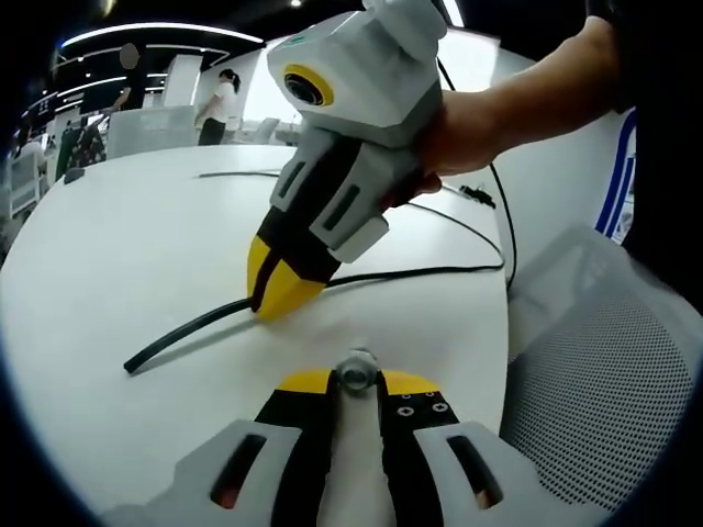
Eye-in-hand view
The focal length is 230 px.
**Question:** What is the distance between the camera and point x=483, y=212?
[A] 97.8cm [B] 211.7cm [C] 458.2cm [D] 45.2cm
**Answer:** [A] 97.8cm

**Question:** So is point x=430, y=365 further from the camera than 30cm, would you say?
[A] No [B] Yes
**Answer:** [A] No

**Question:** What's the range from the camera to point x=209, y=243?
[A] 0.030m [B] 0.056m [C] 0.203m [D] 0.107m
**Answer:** [C] 0.203m

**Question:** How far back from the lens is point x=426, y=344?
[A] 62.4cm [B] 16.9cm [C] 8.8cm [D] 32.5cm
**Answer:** [B] 16.9cm

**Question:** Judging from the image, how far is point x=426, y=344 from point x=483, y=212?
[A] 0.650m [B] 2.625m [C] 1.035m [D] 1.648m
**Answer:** [C] 1.035m

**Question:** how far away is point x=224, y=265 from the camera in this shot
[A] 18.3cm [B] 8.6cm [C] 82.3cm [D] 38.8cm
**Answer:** [A] 18.3cm

